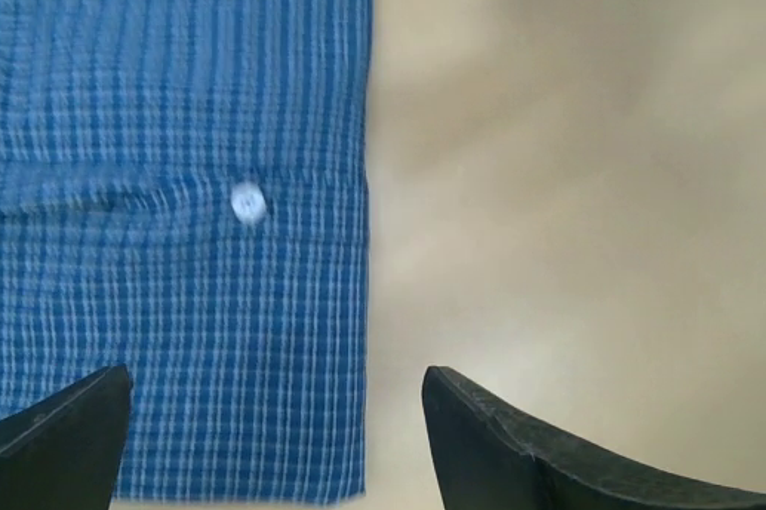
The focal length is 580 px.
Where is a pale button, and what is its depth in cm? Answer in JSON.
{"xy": [251, 209], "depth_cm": 22.6}
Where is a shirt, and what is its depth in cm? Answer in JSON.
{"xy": [92, 157], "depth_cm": 23.2}
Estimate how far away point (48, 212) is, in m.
0.228
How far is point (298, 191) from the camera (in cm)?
22.9
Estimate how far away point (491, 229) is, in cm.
25.0
